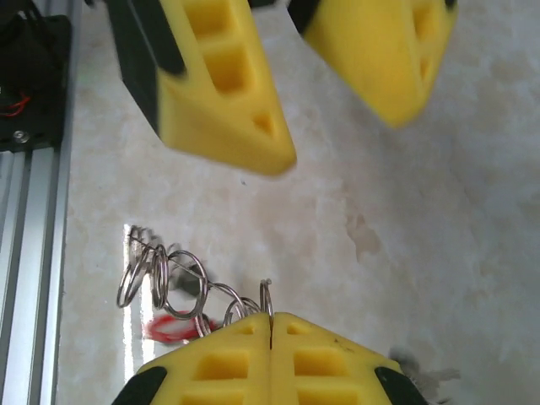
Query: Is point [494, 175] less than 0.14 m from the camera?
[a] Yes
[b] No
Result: b
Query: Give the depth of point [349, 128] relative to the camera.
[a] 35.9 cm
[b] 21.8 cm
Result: a
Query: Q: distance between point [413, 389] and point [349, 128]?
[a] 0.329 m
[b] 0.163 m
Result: a
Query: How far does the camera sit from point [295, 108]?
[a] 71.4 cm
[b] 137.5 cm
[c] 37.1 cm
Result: c
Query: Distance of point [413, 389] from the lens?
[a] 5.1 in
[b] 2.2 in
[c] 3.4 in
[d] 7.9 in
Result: b
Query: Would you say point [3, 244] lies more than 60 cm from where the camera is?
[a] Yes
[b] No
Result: b
